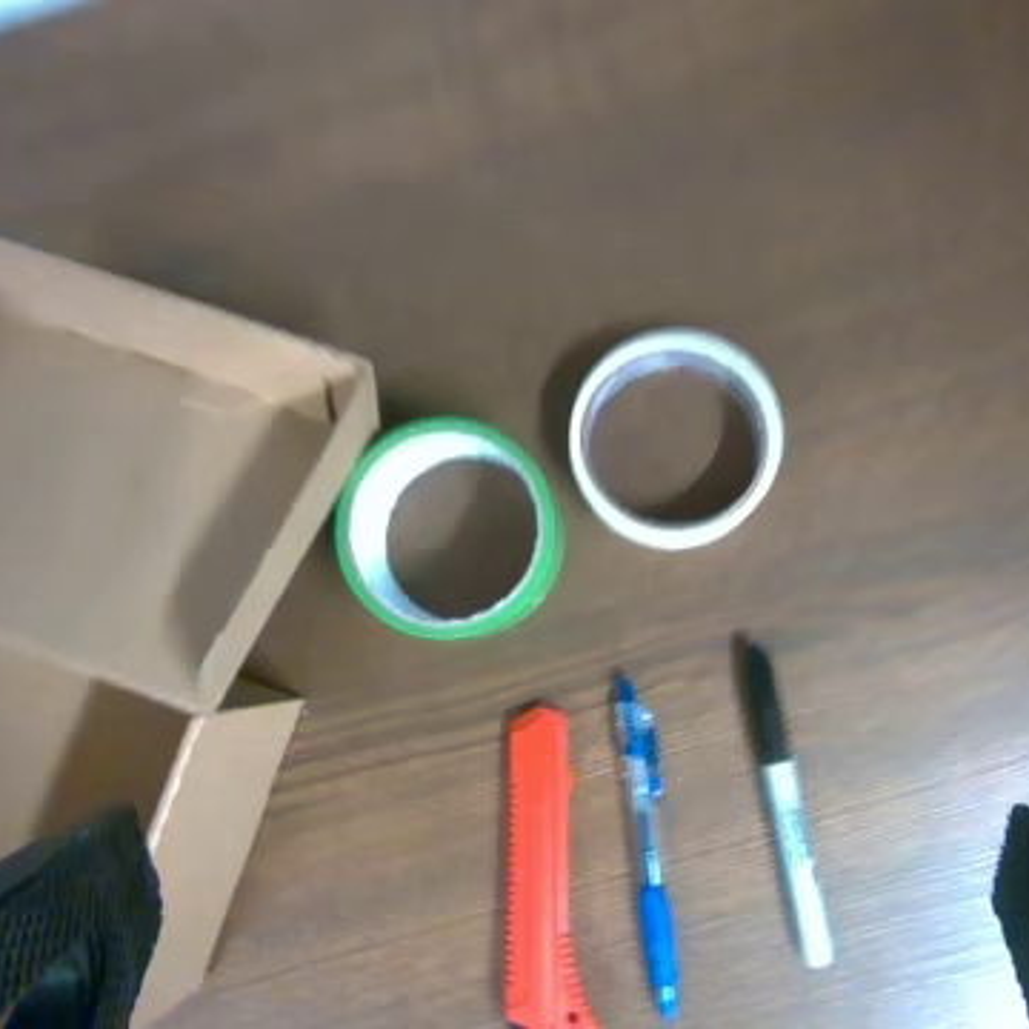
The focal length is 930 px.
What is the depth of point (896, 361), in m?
0.42
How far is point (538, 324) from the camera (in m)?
0.44
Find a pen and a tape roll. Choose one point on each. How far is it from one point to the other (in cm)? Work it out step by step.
Pen: pixel (778, 776), depth ≈ 39.3 cm
Tape roll: pixel (435, 441), depth ≈ 39.3 cm
Gap across the image ≈ 20.3 cm
Depth gap = 39.3 − 39.3 = 0.0 cm
Total distance = √(gap across the image² + depth gap²) = √(20.3² + 0.0²) = 20.3 cm
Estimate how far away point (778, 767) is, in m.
0.39
